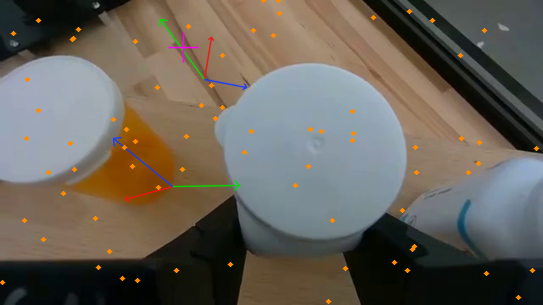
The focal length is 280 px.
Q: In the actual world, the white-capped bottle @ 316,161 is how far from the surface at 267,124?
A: 0.5 inches
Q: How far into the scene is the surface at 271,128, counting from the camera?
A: 2.5 inches
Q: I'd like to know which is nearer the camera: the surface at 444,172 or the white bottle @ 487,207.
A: The white bottle @ 487,207
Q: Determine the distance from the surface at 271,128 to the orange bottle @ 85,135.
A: 2.4 inches
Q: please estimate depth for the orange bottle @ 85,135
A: 3.3 inches
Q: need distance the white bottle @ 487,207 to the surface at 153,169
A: 5.0 inches
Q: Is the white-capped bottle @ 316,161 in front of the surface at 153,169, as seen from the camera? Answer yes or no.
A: Yes
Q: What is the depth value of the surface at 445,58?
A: 12.9 inches
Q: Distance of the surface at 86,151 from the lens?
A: 3.2 inches
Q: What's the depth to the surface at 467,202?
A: 3.5 inches
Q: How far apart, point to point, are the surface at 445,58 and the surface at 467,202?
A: 12.2 inches
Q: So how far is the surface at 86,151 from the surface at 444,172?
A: 6.3 inches
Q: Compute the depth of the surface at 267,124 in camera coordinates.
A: 2.5 inches
